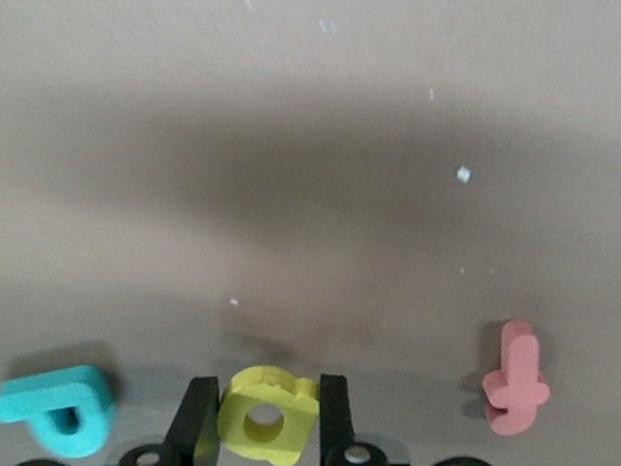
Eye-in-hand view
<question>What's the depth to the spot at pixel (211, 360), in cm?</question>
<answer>About 17.6 cm from the camera.</answer>
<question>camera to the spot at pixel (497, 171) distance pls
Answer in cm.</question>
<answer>Maybe 15.7 cm.</answer>
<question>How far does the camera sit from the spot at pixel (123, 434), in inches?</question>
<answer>About 7.3 in from the camera.</answer>
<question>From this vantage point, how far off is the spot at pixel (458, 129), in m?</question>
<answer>Approximately 0.152 m.</answer>
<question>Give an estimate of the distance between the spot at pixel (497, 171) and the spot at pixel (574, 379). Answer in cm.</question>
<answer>It's about 7.2 cm.</answer>
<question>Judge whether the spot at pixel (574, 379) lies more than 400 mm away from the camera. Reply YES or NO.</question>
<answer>NO</answer>
